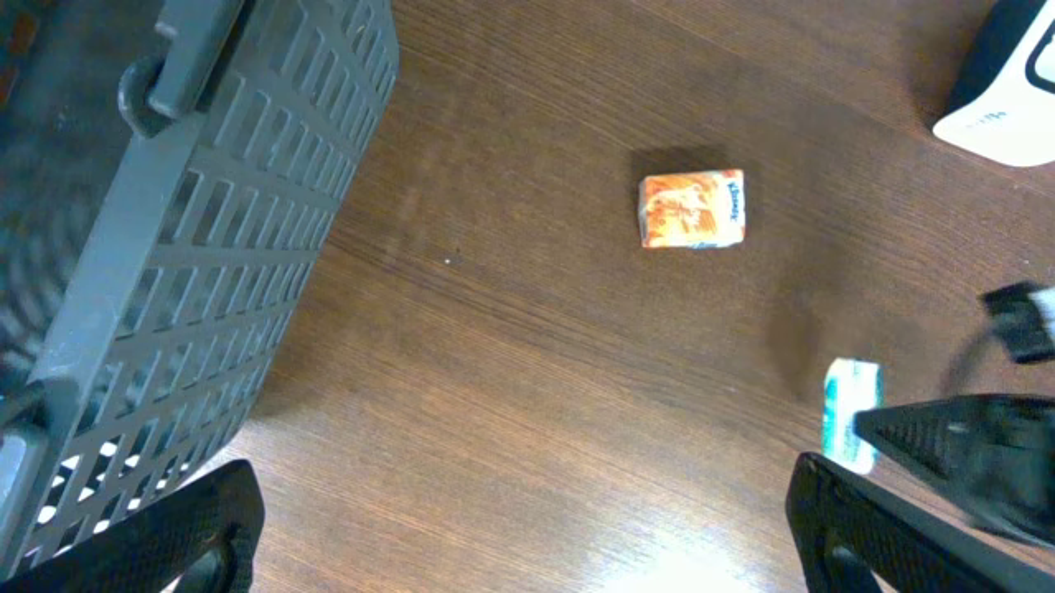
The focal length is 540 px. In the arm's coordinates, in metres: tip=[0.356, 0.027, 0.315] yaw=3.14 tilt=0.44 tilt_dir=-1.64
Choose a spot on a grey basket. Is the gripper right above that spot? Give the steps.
Grey basket: at (152, 354)
Going straight down, the gripper lands at: (514, 335)
Error right in the image ≈ -0.147 m
Error up in the image ≈ 0.009 m, ignoring height (the point only appears below the landing spot because of the viewpoint)
Image right, in the arm's axes = (cos(yaw), sin(yaw)) = (cos(3.14), sin(3.14)) = (-1.000, 0.002)
Image up, in the arm's axes = (-sin(yaw), cos(yaw)) = (-0.002, -1.000)
Move = error right × image right + error up × image up = -0.147 × (-1.000, 0.002) + 0.009 × (-0.002, -1.000) = (0.147, -0.009) m
New position = tip + move = (0.356, 0.027) + (0.147, -0.009) = (0.503, 0.018) m
Distance to move = √(0.147² + (-0.009)²) = 0.147 m
Lined up (within 0.02 m)? 0.147 ≥ 0.02, so no
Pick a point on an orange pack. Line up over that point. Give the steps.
Orange pack: at (689, 211)
Going straight down, the gripper lands at: (514, 335)
Error right in the image ≈ 0.129 m
Error up in the image ≈ 0.094 m
Image right, in the arm's axes = (cos(yaw), sin(yaw)) = (cos(3.14), sin(3.14)) = (-1.000, 0.002)
Image up, in the arm's axes = (-sin(yaw), cos(yaw)) = (-0.002, -1.000)
Move = error right × image right + error up × image up = 0.129 × (-1.000, 0.002) + 0.094 × (-0.002, -1.000) = (-0.129, -0.094) m
New position = tip + move = (0.356, 0.027) + (-0.129, -0.094) = (0.227, -0.067) m
Distance to move = √((-0.129)² + (-0.094)²) = 0.160 m
Lined up before moving (within 0.02 m)? 0.160 ≥ 0.02, so no
